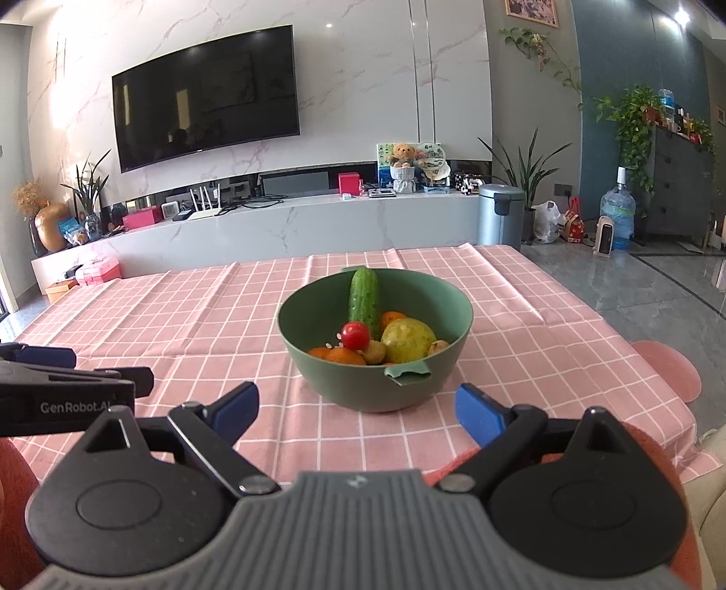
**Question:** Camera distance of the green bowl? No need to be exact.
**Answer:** 400 mm, roughly.

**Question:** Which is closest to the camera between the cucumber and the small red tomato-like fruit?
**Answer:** The small red tomato-like fruit is nearer the lens.

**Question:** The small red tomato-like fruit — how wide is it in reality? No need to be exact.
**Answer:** 27 mm wide.

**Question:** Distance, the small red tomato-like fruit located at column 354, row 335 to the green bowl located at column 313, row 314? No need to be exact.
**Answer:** Roughly 106 mm in a straight line.

